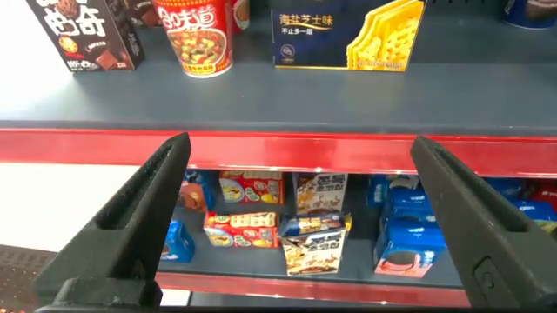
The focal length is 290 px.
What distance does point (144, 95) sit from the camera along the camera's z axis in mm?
324

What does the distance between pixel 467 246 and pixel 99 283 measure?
0.321 ft

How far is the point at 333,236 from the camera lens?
485 mm

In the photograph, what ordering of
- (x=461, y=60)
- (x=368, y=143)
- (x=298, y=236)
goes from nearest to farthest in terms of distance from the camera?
(x=368, y=143), (x=461, y=60), (x=298, y=236)

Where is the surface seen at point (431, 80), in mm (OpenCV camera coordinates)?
(178, -92, 328)

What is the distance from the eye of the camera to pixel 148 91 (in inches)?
12.91

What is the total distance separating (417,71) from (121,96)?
34.9 centimetres

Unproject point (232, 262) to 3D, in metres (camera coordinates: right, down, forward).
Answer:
(-0.094, 0.217, 0.600)

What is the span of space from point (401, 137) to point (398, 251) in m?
0.316

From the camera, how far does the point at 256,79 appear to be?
33.8cm

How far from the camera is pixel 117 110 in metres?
0.305

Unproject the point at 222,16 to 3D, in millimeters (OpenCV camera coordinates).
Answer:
(-59, -153, 303)

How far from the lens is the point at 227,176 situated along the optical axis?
622 millimetres

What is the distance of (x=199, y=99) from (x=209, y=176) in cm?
33.7

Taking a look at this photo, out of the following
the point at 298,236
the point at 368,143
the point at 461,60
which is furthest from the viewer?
the point at 298,236

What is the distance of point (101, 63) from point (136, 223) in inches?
14.26

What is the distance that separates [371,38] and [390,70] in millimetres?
49

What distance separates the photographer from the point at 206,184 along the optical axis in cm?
62.0

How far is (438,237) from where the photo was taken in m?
0.483

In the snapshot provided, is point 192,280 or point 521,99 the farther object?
point 192,280

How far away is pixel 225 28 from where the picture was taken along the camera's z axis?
0.316 metres

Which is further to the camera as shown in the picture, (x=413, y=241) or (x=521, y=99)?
(x=413, y=241)

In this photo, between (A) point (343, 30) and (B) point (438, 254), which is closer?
(A) point (343, 30)
